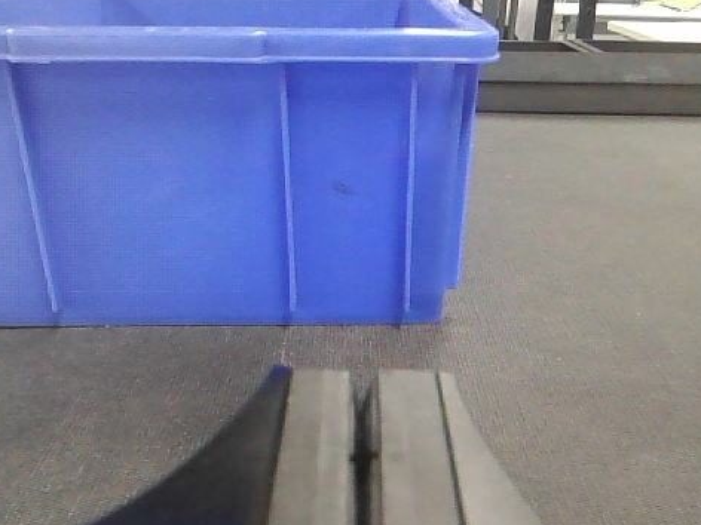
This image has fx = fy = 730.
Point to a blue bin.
(186, 162)
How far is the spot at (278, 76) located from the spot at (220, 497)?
Approximately 30.7 centimetres.
